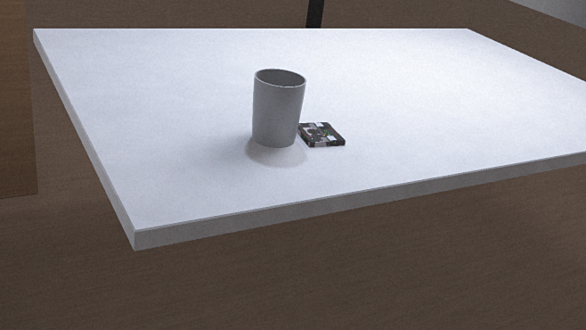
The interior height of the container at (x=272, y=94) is 10.0 centimetres.
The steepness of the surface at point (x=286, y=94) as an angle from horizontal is 88°.
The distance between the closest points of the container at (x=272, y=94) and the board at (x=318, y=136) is 1.1 centimetres.
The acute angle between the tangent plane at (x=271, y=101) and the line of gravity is 2°.
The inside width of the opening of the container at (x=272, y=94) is 7.5 centimetres.
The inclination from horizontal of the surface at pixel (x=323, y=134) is 1°.
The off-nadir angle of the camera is 62°.
